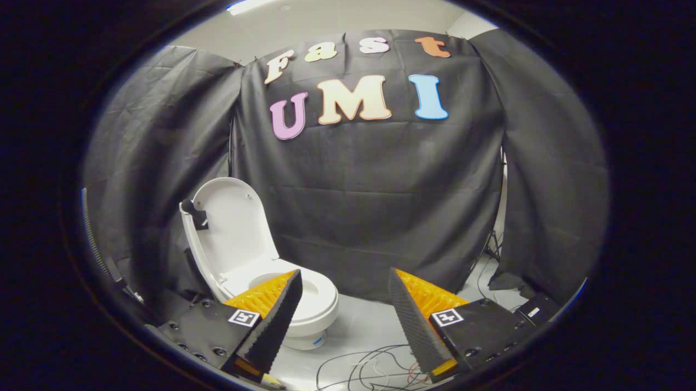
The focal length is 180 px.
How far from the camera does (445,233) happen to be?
2.401ft

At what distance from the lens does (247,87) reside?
3.019ft

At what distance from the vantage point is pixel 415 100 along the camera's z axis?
0.670m

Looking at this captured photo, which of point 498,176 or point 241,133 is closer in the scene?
point 498,176

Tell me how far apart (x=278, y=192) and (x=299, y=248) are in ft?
1.348

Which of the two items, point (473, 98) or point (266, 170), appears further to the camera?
point (266, 170)

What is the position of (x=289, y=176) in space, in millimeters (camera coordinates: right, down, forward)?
(-325, -122, 967)

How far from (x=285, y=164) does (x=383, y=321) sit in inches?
41.62

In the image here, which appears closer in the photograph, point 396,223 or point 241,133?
point 396,223

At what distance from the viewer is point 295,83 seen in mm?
837

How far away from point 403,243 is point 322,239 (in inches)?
17.14

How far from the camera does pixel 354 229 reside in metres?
0.877

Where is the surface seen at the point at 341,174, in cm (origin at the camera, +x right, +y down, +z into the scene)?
(-3.2, -11.7, 85.2)

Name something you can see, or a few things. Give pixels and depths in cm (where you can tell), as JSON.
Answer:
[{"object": "white seat ring", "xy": [319, 297]}, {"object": "small dark knob-like fitting", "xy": [193, 213]}, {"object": "black cloth wall", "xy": [379, 207], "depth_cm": 81.6}, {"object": "pale floor", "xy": [363, 328], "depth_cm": 57.8}]

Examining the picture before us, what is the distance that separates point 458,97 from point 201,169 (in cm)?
140.3

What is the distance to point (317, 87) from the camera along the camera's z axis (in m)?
0.794

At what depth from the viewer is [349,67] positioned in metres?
0.723

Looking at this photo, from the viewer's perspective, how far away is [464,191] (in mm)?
686
